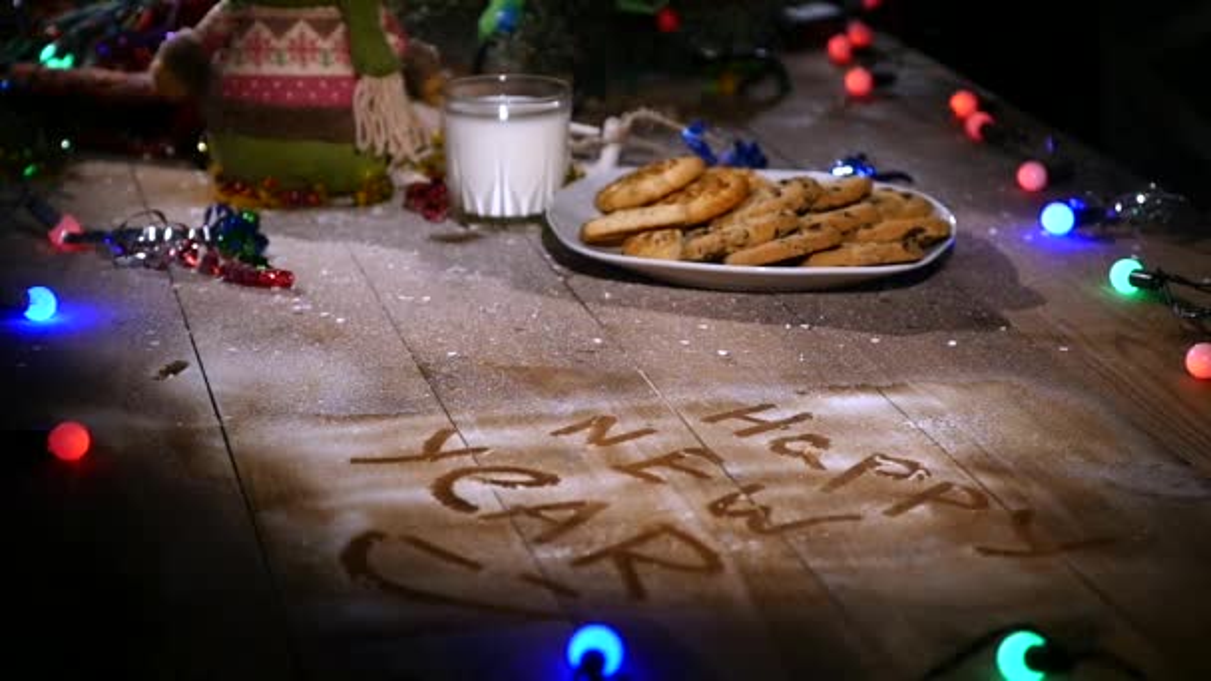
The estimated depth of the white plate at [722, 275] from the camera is 144.6 cm.
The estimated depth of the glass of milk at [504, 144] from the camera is 155.0 cm.
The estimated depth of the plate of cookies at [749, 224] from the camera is 145.6 cm.
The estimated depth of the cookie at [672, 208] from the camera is 147.2 cm.
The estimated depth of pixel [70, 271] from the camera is 148.1 cm.
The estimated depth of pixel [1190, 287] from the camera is 148.1 cm.
